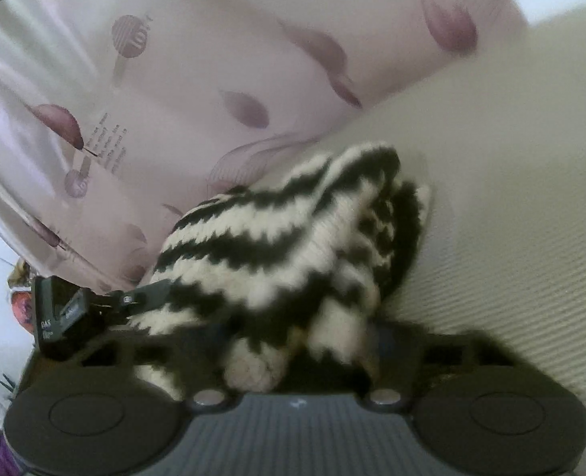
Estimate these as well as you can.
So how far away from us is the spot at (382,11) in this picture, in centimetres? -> Roughly 24.3 centimetres.
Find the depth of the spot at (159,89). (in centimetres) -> Looks like 39.4 centimetres.
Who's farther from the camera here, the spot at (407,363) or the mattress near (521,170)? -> The mattress near (521,170) is further.
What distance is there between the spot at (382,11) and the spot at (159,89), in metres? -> About 0.337 metres.
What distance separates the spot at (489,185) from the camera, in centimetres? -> 13.7 centimetres or so.
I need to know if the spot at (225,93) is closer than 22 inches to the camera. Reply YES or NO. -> YES
